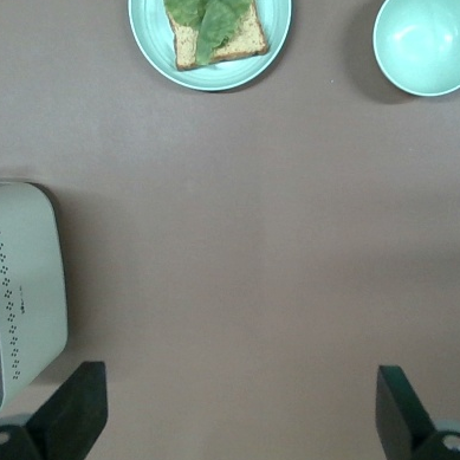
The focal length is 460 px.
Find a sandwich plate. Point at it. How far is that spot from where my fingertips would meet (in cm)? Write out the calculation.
Where the fingertips would meet: pixel (242, 390), depth ≈ 16.4 cm
Sandwich plate: pixel (150, 25), depth ≈ 57.1 cm
Forward = object depth − fingertip depth = 57.1 − 16.4 = 40.7 cm
Right of the fingertips ≈ -14.0 cm
Down from the fingertips ≈ -30.2 cm
Straight-line distance = √(forward² + right² + down²) = √(40.7² + (-14.0)² + (-30.2)²) = 52.6 cm
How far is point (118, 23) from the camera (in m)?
0.583
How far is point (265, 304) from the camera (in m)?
0.635
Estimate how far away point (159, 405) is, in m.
0.659
